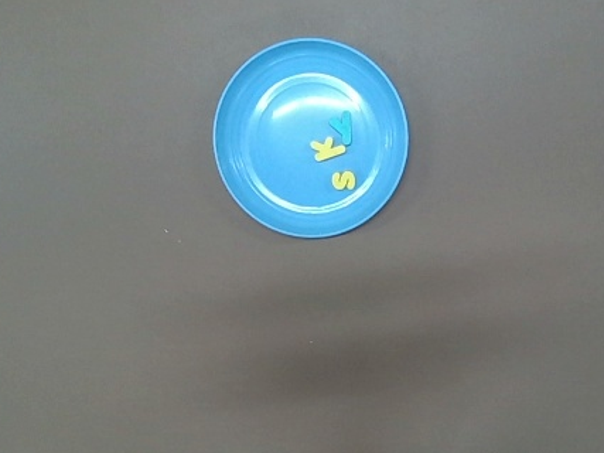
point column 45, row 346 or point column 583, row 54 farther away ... point column 45, row 346
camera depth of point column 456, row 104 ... 56 centimetres
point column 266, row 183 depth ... 59 centimetres
